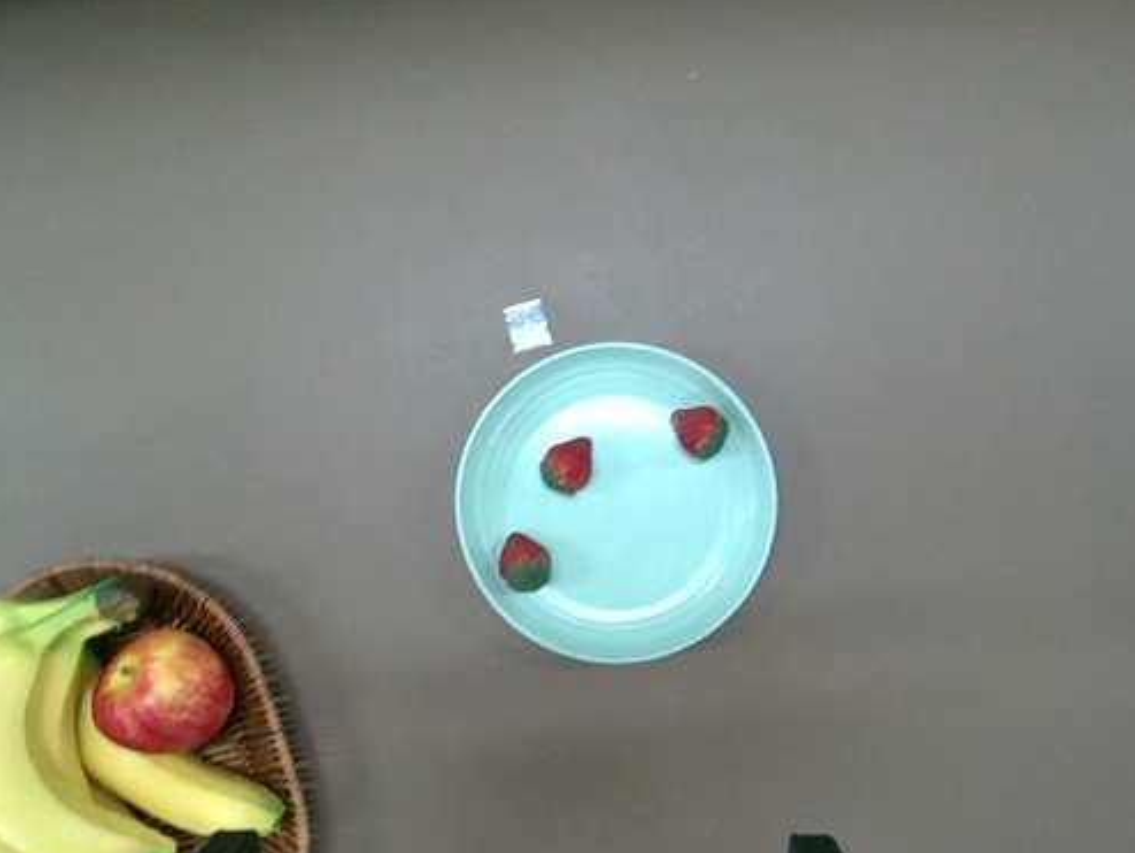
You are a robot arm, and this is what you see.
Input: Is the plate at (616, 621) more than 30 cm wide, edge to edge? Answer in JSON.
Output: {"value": false}
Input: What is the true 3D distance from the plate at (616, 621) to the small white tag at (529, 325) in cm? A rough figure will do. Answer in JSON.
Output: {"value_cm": 20}
